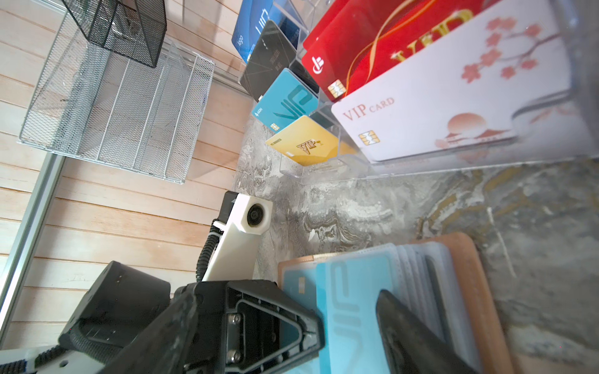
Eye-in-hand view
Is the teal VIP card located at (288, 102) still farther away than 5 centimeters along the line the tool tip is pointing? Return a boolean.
true
